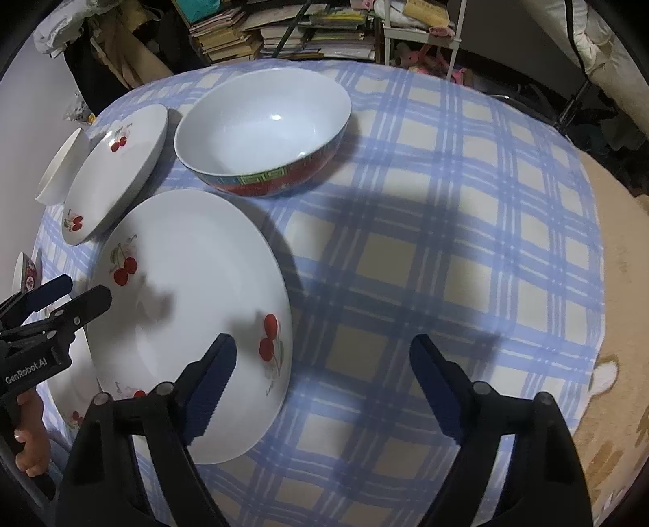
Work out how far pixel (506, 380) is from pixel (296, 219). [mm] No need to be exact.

168 mm.

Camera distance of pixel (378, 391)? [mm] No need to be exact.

125 mm.

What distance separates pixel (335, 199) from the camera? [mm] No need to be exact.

157 mm.

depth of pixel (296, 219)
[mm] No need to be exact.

157 mm.

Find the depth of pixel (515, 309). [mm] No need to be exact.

117 mm.

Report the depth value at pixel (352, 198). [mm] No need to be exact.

155 mm.

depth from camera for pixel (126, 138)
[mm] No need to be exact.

221 mm.

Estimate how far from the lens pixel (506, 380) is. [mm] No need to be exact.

109 mm.

